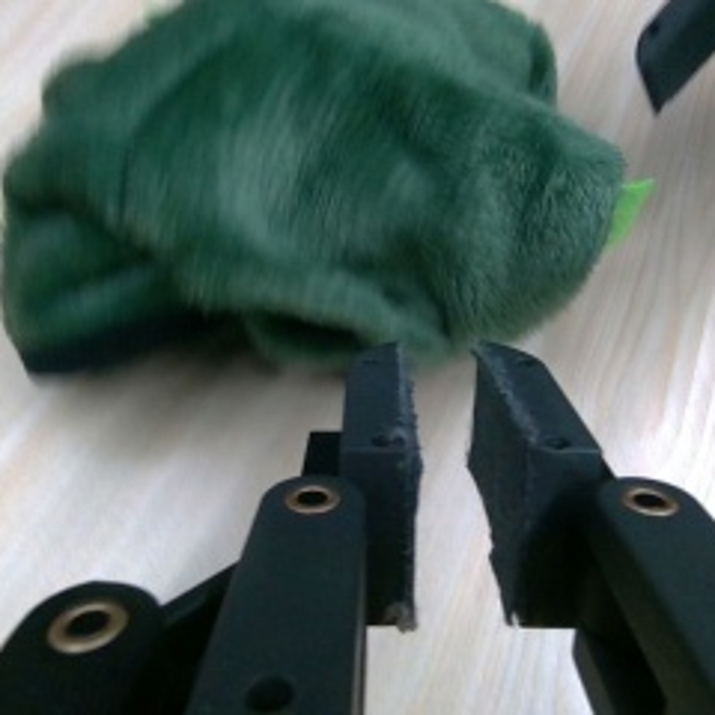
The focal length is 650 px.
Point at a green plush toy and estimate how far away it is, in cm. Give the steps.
Pixel: (308, 180)
Edges: (5, 188), (618, 175)
Span in the image = sqrt((618 - 5)^2 + (188 - 175)^2) = 613 px
True span: about 15.0 cm
Depth = focal length * true span / span in the image = 650 * 15.0 / 613 = 15.9 cm
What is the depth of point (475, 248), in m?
0.15
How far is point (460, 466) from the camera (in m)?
0.18
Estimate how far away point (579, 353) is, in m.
0.20
